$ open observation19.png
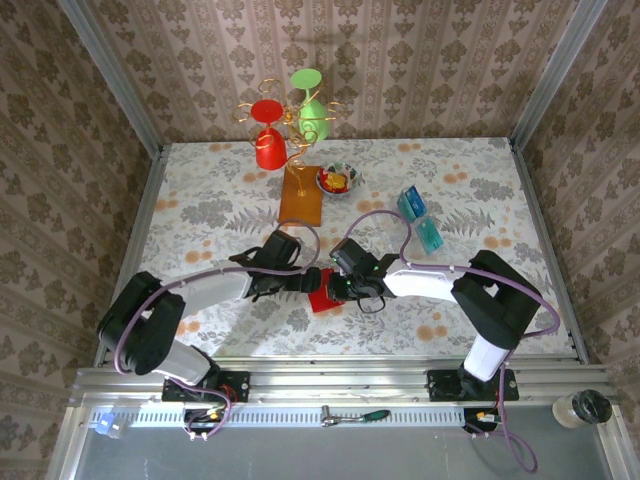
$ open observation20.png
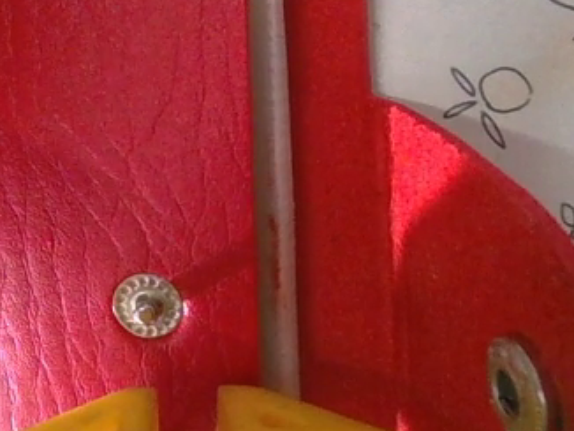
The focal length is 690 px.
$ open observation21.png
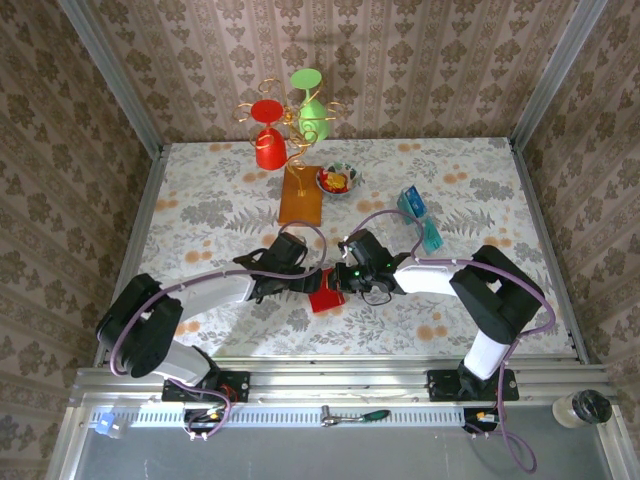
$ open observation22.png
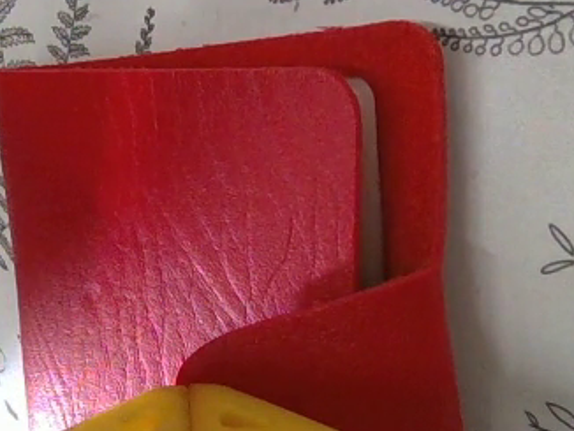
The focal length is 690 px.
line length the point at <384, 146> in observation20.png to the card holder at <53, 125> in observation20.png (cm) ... 4.4
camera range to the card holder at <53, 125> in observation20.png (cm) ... 9.1
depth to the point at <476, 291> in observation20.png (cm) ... 8.2
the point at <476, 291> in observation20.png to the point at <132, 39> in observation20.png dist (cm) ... 5.2
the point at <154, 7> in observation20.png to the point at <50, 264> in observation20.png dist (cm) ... 3.9
